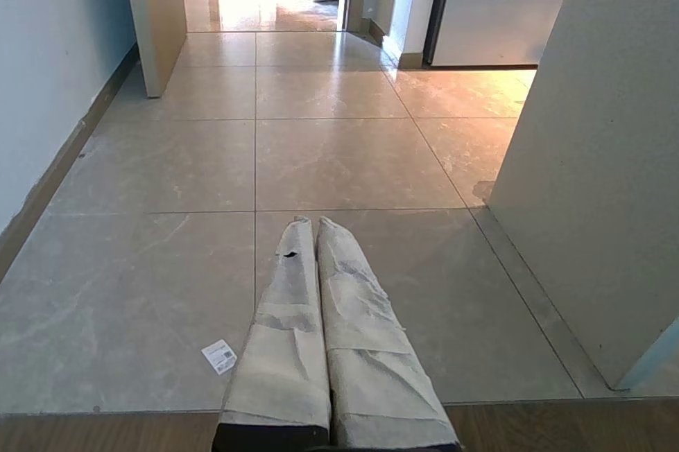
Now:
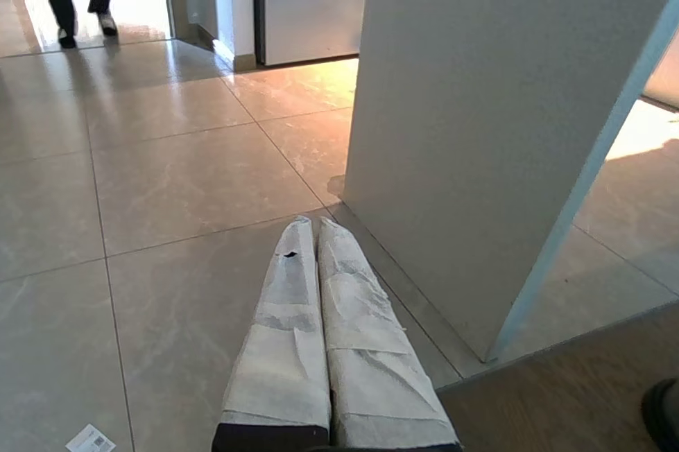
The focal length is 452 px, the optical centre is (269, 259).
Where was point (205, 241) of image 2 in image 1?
[345, 215]
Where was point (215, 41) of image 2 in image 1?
[385, 37]
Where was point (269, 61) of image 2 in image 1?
[436, 62]
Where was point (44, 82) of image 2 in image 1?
[224, 57]
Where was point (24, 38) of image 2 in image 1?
[210, 17]
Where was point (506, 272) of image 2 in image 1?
[662, 296]
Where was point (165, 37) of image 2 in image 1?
[336, 29]
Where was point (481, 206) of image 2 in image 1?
[648, 224]
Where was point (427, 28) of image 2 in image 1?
[629, 33]
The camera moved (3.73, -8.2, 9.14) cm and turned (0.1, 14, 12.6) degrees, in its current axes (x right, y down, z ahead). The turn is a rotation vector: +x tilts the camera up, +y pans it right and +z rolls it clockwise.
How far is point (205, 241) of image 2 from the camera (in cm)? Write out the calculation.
Same point in image 1: (345, 215)
Lens distortion: small
Corrected for the turn = (345, 215) rotated by (-0.1, -14, -12.6) degrees = (223, 213)
Shift in y = 213 - 241 = -28 px
Pixels from centre = 213 - 259 = -46 px
Depth = (focal length · move down - pixels from centre · move ahead) / shift = (452 · (-8.2) - (-46) · 9.14) / (-28) = (-3706.4 - (-420.44)) / (-28) = -3285.96 / (-28) = 117.4 cm
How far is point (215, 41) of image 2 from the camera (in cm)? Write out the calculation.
Same point in image 1: (385, 37)
Lens distortion: small
Corrected for the turn = (385, 37) rotated by (-0.1, -14, -12.6) degrees = (223, 35)
Shift in x = 223 - 215 = 8 px, too small to triangulate
Depth ≈ 233.5 cm
